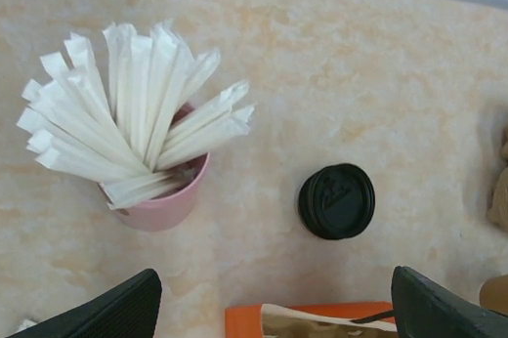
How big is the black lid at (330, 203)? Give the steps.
True span: about 9.8 cm
Edge pixels: (299, 210), (373, 195)
Span in the image = sqrt((373 - 299)^2 + (210 - 195)^2) = 76 px
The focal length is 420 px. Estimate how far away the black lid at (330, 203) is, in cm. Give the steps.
Depth = focal length * true span / span in the image = 420 * 9.8 / 76 = 54.2 cm
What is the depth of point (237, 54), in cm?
57.5
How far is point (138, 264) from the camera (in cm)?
49.2
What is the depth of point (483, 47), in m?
0.697
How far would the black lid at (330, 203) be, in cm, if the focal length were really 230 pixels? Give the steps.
Depth = focal length * true span / span in the image = 230 * 9.8 / 76 = 29.7 cm
